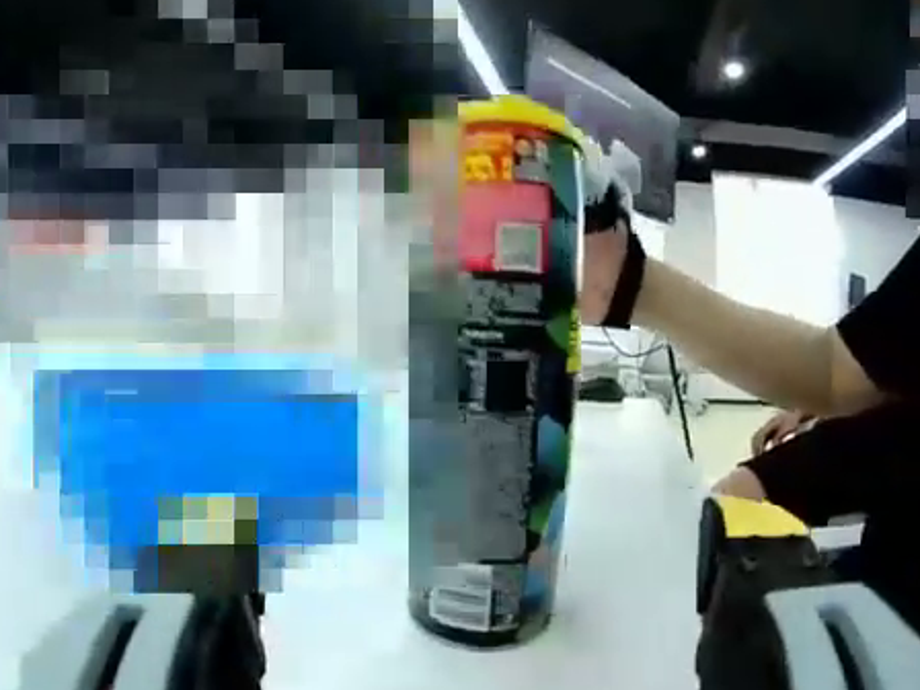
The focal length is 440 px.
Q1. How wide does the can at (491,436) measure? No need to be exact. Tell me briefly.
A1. The estimated width of the can at (491,436) is 58 millimetres.

